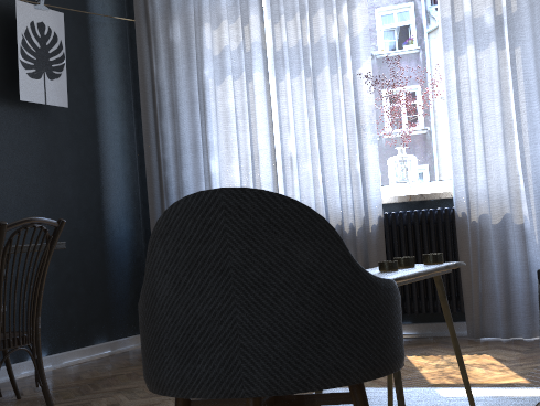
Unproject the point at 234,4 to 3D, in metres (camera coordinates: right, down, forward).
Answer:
(-0.22, -1.23, 6.09)

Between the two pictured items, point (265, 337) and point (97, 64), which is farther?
point (97, 64)

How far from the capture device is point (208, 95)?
6.21 metres

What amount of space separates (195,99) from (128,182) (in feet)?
2.47

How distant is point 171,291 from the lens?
2186mm

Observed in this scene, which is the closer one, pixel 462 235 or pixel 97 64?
pixel 462 235

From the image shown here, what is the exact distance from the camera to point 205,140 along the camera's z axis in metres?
6.17

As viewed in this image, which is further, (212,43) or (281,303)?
(212,43)

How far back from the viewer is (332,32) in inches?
225

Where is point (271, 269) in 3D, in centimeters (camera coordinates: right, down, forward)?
(0, 14, 210)

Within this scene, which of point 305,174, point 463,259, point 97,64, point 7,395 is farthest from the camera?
point 97,64

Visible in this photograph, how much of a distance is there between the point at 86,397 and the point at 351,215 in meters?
1.92

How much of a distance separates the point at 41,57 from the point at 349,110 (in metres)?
1.80

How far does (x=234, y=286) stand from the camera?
2.11m

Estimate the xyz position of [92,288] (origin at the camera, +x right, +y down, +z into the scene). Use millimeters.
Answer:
(-1091, 526, 6127)

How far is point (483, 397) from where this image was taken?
12.1ft

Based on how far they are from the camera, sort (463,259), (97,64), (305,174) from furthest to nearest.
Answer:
1. (97,64)
2. (305,174)
3. (463,259)

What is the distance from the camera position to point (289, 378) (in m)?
2.12

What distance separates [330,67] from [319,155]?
519 mm

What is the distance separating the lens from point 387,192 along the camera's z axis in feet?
19.7

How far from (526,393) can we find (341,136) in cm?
237

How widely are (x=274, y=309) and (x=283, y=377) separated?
5.9 inches

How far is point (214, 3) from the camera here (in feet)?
20.1
